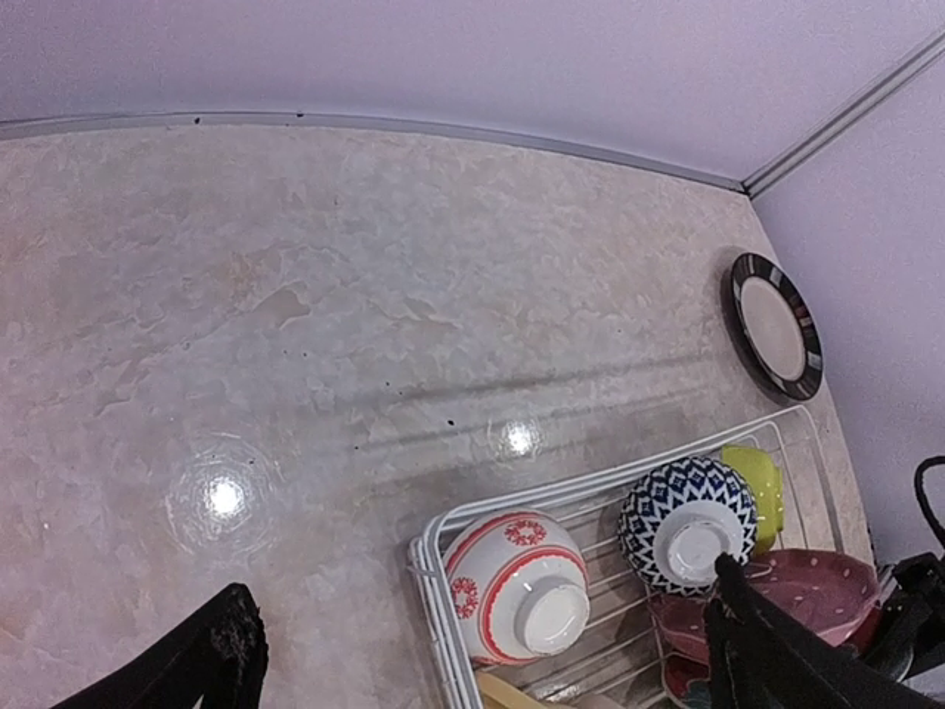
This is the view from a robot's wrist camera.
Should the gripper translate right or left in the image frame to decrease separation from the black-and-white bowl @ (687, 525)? right
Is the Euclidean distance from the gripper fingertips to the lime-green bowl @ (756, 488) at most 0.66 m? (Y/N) Y
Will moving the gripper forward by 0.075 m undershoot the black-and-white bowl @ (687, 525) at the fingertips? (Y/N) Y
